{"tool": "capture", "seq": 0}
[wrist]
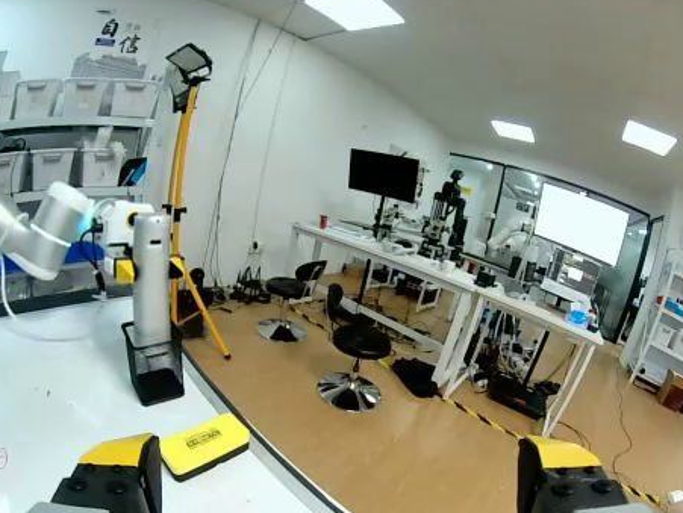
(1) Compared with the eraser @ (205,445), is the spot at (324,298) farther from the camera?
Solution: Yes.
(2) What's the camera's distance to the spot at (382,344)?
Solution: 5.2 ft.
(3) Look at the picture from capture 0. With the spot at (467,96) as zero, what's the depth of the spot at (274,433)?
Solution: -7.0 ft.
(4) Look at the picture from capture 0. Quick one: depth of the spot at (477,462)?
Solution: 4.1 ft.
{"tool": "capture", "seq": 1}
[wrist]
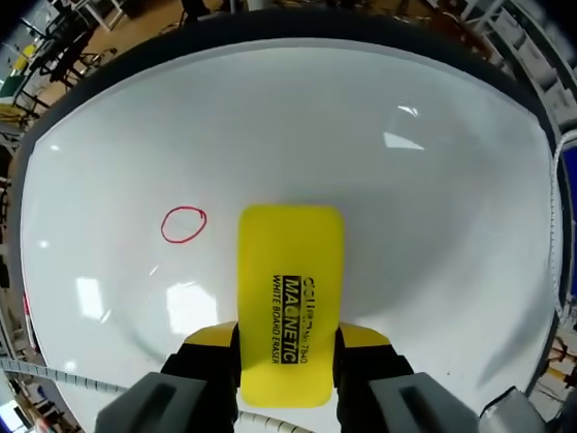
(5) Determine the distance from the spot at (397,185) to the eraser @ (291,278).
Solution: 0.3 ft.
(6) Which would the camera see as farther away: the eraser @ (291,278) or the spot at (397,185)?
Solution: The spot at (397,185).
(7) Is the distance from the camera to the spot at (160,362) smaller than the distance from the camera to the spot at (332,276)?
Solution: No.
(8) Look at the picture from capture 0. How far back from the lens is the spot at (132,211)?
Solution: 1.3 ft.
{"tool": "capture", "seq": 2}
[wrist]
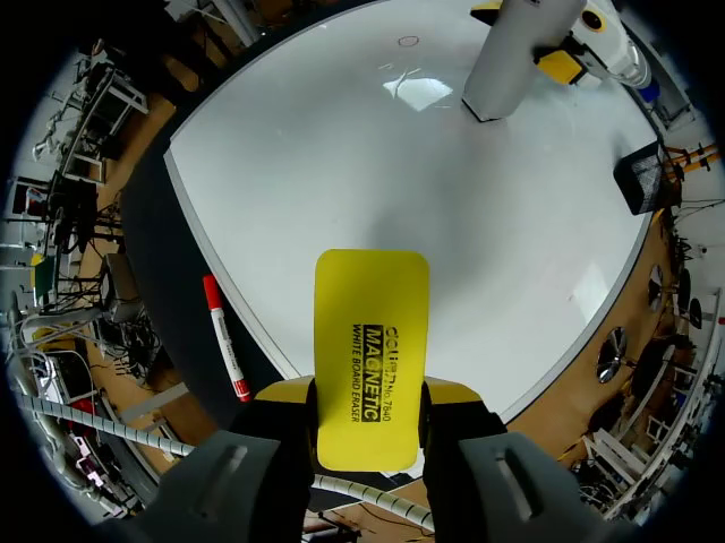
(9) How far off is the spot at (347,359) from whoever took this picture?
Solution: 0.3 ft.
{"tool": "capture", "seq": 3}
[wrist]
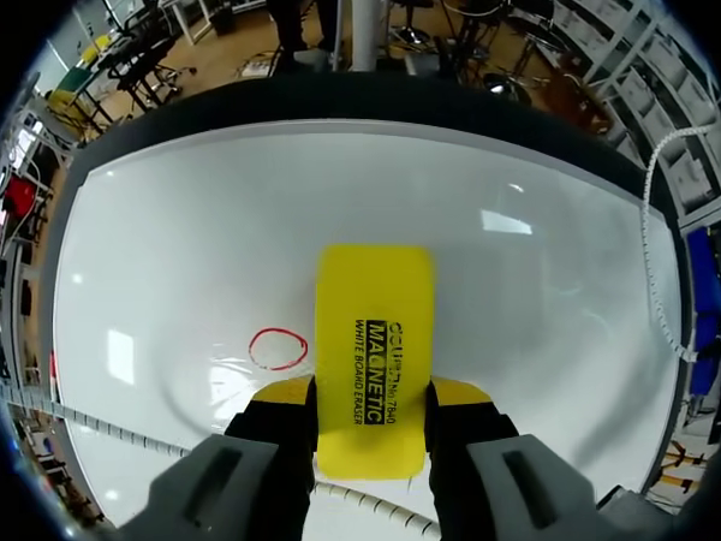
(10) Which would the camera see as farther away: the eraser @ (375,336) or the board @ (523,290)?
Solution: The board.
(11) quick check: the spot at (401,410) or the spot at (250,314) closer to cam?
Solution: The spot at (401,410).
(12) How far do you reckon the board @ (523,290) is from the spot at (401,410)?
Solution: 0.4 ft.
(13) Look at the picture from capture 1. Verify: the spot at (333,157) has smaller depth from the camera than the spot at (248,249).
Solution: No.
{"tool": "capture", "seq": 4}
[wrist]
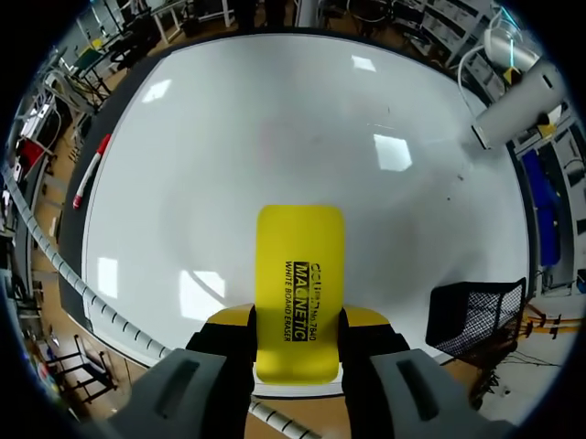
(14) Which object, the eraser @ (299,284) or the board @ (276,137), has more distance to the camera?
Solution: The board.
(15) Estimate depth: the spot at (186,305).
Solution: 0.5 ft.
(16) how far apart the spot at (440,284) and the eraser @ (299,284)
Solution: 0.6 ft.
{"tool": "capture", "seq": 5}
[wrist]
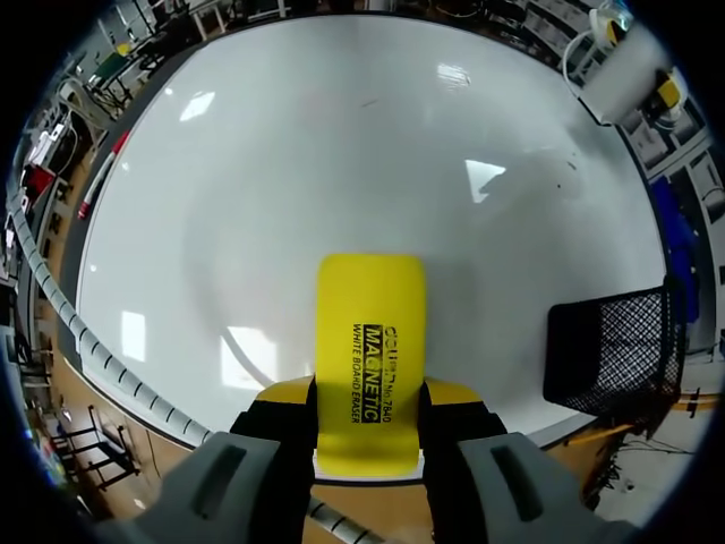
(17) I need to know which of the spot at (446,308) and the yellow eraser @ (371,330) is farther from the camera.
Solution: The spot at (446,308).
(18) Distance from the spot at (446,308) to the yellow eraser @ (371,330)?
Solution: 0.2 ft.
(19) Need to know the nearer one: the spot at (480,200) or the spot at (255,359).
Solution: The spot at (255,359).
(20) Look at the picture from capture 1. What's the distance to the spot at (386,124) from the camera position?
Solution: 0.4 ft.
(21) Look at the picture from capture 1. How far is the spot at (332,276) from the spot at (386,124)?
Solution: 0.4 ft.
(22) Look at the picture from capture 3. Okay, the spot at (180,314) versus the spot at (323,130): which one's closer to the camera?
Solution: The spot at (180,314).
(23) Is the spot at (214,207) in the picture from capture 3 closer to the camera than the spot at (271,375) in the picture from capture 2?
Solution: Yes.
